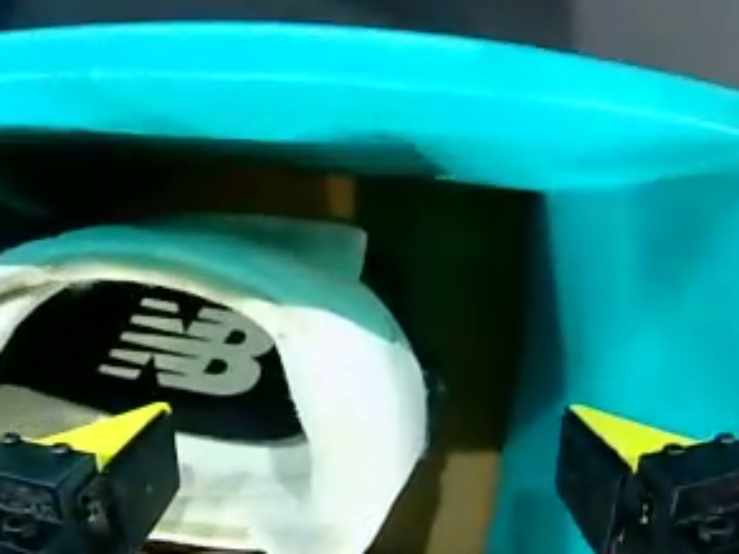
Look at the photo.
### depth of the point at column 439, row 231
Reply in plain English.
Looking through the camera, the point at column 439, row 231 is about 20.5cm away.

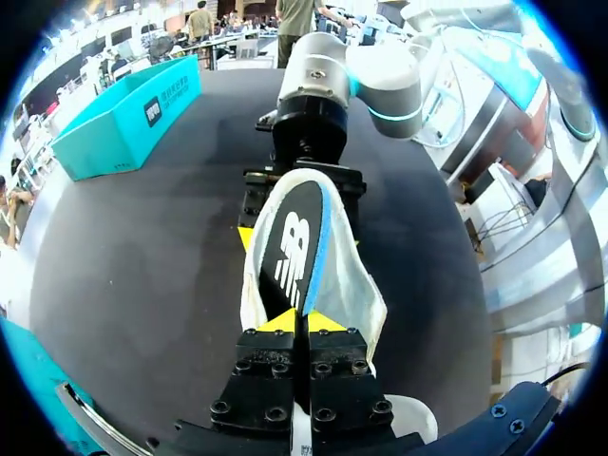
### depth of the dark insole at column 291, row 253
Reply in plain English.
Looking through the camera, the dark insole at column 291, row 253 is about 12.8cm away.

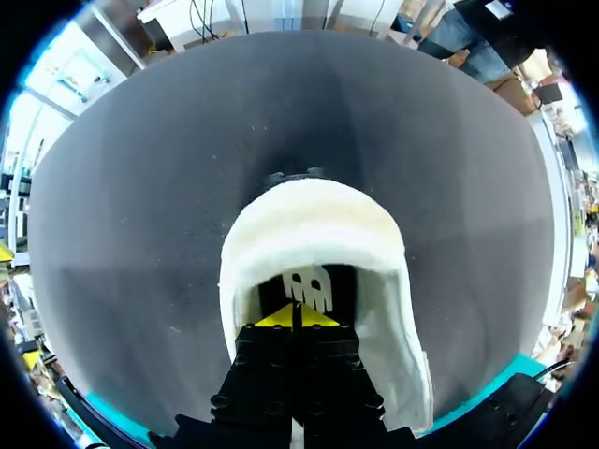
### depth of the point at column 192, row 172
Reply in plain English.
Looking through the camera, the point at column 192, row 172 is about 15.5cm away.

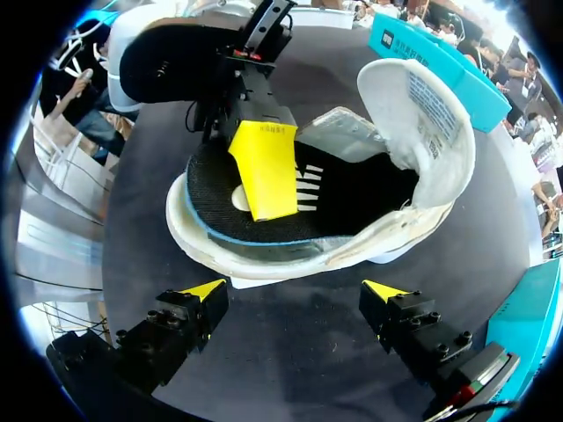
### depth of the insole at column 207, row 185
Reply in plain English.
Looking through the camera, the insole at column 207, row 185 is about 7.1cm away.

